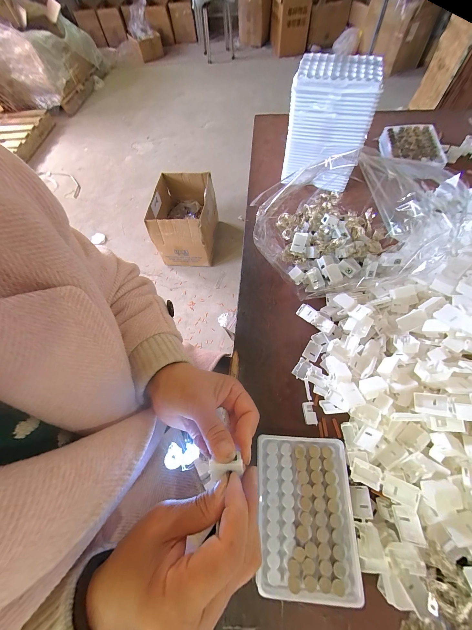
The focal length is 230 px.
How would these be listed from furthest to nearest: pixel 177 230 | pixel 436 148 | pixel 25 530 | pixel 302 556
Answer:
pixel 177 230, pixel 436 148, pixel 302 556, pixel 25 530

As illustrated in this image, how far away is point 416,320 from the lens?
278mm

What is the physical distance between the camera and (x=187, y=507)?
0.557 feet

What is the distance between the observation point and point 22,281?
0.573 feet

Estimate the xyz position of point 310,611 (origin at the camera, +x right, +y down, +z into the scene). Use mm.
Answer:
(71, 284, 217)

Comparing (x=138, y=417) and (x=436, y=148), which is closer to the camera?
(x=138, y=417)

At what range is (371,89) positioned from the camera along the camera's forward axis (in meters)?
0.324

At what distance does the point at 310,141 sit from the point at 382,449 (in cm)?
47.9

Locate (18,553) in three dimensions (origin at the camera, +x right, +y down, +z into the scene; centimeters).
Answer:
(-11.8, 13.0, 12.3)

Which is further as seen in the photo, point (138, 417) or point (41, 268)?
point (138, 417)

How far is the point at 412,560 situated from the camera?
0.201 metres

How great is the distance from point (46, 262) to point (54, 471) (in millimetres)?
151

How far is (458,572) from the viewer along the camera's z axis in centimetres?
17.7

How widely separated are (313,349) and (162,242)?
40.64 inches

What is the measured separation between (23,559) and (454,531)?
0.314 meters

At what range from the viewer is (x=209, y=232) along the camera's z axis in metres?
1.181

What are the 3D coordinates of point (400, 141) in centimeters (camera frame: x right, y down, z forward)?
(34.1, -35.8, 46.7)

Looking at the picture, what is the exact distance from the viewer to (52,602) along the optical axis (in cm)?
16.4

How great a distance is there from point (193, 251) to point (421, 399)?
109.6cm

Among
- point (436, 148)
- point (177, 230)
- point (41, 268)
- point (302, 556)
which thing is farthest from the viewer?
point (177, 230)

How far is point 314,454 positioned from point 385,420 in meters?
0.083

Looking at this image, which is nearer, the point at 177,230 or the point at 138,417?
the point at 138,417

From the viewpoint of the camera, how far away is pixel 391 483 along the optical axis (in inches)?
8.59
